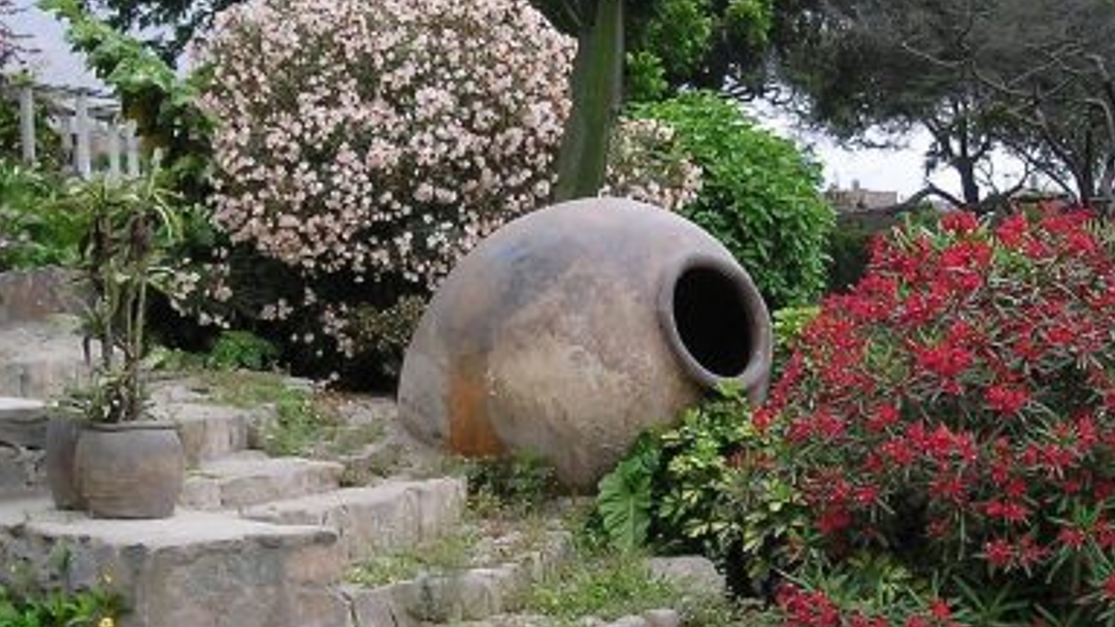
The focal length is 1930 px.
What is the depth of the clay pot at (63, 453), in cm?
574.2
